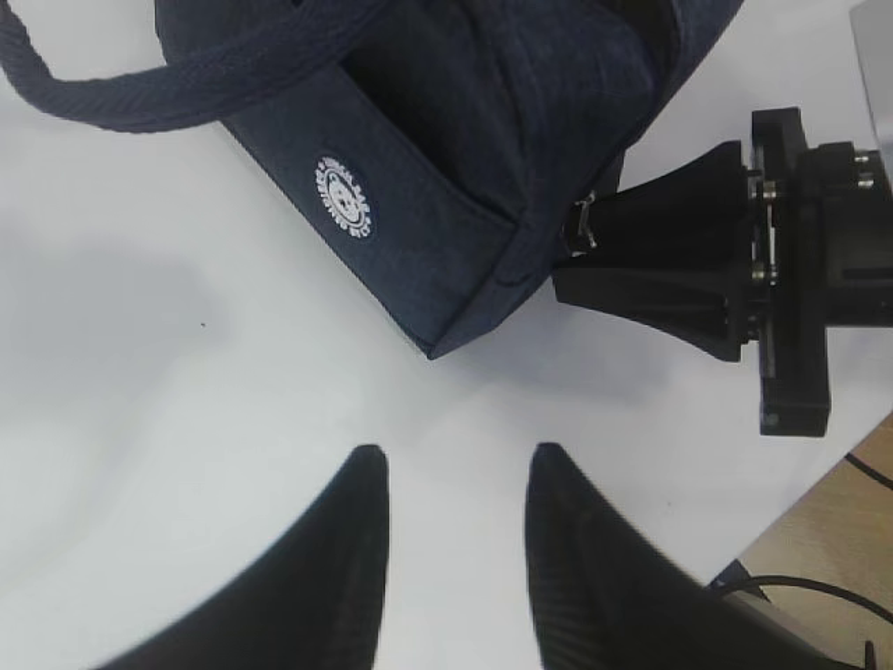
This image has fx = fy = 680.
(1) Tell me the up/down offset of the lunch bag near [438, 133] relative to the end effector's line of sight in the wrist image. I need it in metres.
Solution: up: 0.053 m
(2) How far does the lunch bag near [438, 133] sit to either side of the jaws? I need it in metres.
Solution: left: 0.006 m
(3) How far forward of the tool tip is the lunch bag near [438, 133], along the tool axis? I need it in metres.
Solution: 0.101 m
